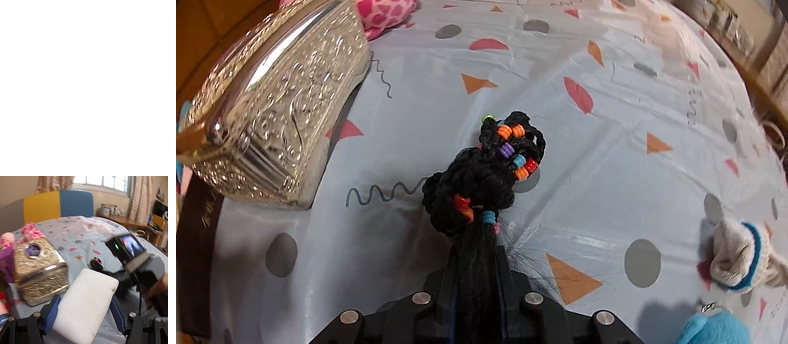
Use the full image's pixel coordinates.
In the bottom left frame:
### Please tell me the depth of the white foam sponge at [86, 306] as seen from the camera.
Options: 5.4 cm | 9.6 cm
9.6 cm

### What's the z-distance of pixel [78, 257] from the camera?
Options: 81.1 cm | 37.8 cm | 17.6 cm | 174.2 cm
37.8 cm

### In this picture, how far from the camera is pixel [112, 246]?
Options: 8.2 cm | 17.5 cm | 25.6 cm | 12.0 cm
17.5 cm

